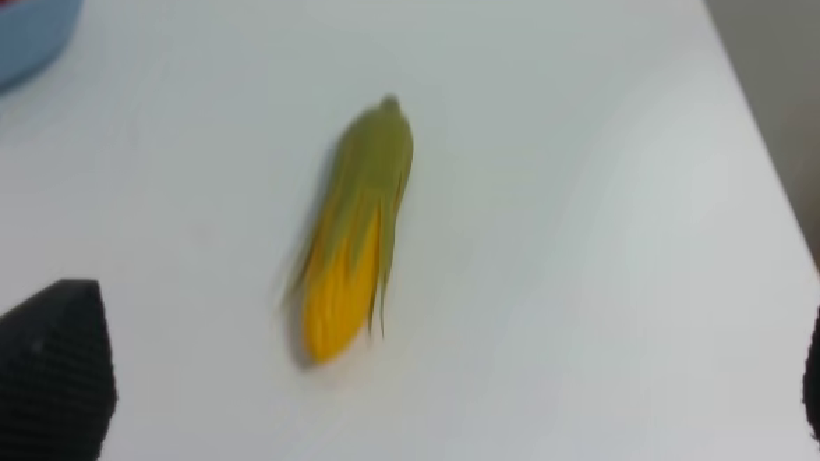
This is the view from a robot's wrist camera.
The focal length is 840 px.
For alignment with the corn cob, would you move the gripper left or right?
left
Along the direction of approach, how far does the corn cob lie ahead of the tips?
327 millimetres
